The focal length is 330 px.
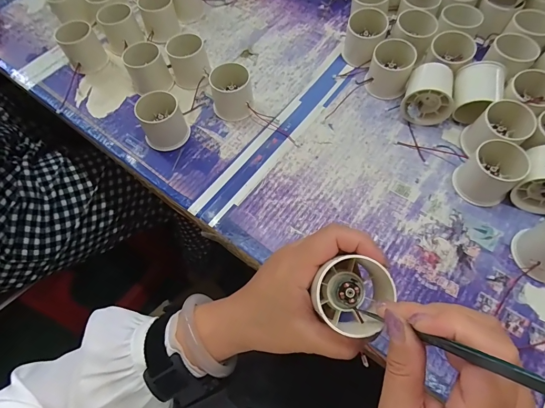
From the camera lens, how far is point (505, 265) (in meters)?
0.33

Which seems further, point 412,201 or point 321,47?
point 321,47

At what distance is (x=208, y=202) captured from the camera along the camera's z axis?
1.256ft

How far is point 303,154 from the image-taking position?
407 mm

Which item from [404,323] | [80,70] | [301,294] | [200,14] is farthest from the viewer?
[200,14]

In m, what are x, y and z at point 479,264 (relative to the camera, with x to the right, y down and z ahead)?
(0.210, 0.062, 0.335)

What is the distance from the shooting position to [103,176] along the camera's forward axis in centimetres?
59.7

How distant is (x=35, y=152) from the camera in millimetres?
586

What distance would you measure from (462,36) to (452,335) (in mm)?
407

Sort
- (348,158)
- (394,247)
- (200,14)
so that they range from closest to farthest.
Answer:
1. (394,247)
2. (348,158)
3. (200,14)

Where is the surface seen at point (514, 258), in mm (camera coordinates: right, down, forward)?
(244, 55, 333)

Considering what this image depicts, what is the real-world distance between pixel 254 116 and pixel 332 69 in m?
0.14

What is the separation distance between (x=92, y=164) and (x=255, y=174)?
14.33 inches

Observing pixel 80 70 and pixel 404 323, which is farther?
pixel 80 70

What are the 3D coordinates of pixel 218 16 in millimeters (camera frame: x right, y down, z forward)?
(-90, -309, 544)

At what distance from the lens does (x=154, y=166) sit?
1.351ft

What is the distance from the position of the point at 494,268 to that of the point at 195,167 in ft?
1.13

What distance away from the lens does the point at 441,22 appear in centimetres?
43.2

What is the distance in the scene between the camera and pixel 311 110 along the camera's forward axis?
440mm

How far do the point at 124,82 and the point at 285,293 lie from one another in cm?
40.5

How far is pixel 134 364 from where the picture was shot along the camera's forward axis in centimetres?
26.4

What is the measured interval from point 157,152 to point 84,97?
0.16 meters

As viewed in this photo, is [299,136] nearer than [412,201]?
No
